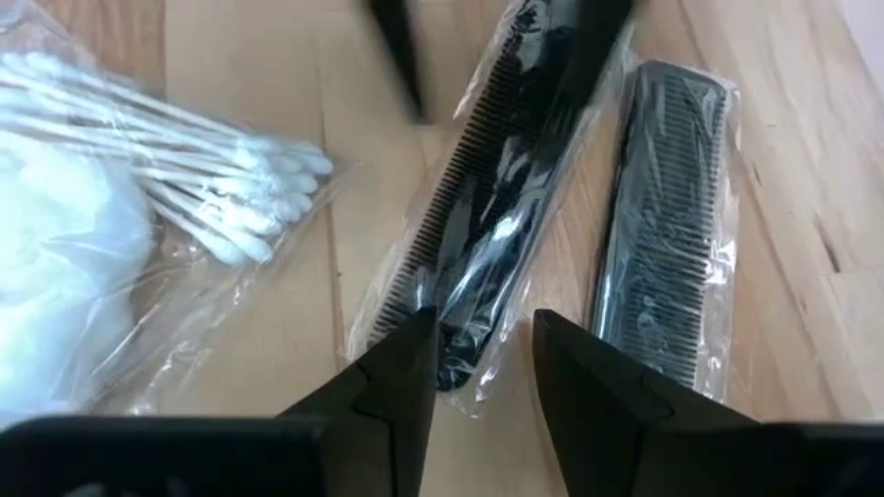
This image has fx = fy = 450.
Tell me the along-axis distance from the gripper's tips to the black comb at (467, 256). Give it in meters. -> 0.008
